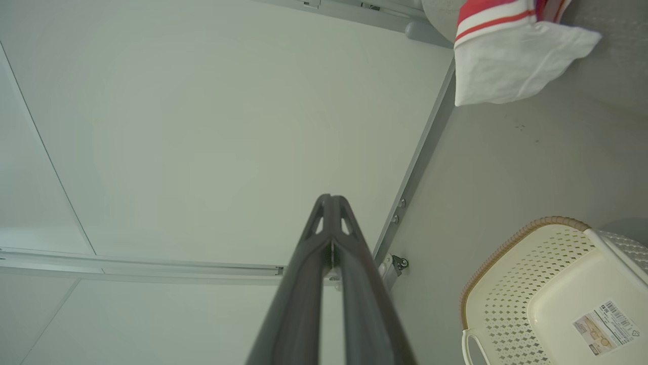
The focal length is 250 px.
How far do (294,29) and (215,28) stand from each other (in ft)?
0.641

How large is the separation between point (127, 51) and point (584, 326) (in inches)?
43.79

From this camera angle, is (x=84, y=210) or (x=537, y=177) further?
(x=84, y=210)

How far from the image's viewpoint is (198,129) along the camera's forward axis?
742 mm

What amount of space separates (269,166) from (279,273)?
1.672 feet

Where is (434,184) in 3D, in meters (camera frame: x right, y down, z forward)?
(0.376, 0.013, 0.845)

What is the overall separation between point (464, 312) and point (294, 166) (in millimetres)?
603

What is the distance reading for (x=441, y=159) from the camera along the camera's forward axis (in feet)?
2.683

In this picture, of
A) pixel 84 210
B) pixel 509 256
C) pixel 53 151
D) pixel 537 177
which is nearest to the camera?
pixel 509 256

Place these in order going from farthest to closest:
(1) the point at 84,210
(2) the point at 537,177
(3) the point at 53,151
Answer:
(1) the point at 84,210 > (3) the point at 53,151 > (2) the point at 537,177

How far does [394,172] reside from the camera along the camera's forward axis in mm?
889

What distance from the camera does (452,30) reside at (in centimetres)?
33.8

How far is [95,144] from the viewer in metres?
0.731

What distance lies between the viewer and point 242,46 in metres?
0.635

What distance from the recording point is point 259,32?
620mm

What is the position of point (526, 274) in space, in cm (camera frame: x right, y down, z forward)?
(35.8, 16.5, 42.9)

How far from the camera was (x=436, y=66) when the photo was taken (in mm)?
696

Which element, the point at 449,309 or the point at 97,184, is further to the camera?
the point at 97,184

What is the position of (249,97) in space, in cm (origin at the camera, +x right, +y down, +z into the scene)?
(-21.1, -23.7, 70.6)

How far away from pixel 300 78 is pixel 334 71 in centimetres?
9.5

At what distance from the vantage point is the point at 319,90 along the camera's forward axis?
2.332 ft

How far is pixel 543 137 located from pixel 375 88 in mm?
414

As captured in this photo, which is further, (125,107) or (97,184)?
(97,184)
